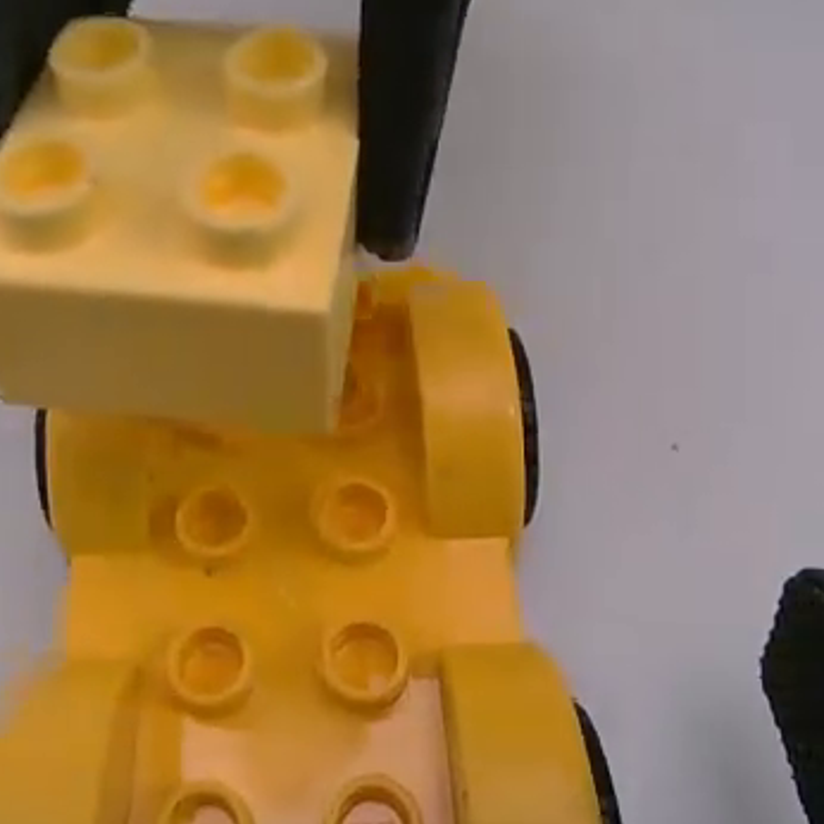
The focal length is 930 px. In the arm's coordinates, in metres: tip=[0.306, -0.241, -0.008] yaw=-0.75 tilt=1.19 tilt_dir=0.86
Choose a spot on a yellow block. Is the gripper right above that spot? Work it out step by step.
Yellow block: at (165, 339)
Going straight down, the gripper lands at: (326, 648)
Error right in the picture ~ -0.009 m
Error up in the picture ~ 0.012 m
Picture right, in the arm's axes = (cos(yaw), sin(yaw)) = (cos(-0.75), sin(-0.75)) = (0.732, -0.682)
Picture up, in the arm's axes = (-sin(yaw), cos(yaw)) = (0.682, 0.732)
Move = error right * picture right + error up * picture up = -0.009 * (0.732, -0.682) + 0.012 * (0.682, 0.732) = (0.002, 0.015) m
Goal = tip + move = (0.306, -0.241) + (0.002, 0.015) = (0.308, -0.226) m
Length of the move = sqrt(0.002**2 + 0.015**2) = 0.015 m
Lined up (within 0.02 m)? 0.015 < 0.02, so yes
